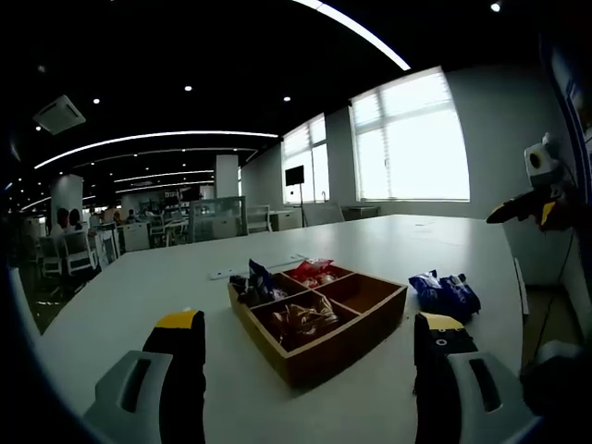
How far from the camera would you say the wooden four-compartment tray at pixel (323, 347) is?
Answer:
15.7 centimetres
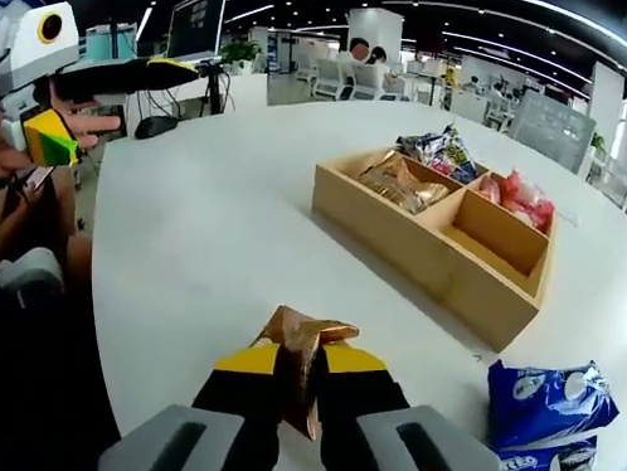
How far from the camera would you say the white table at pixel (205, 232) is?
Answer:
21.5 centimetres
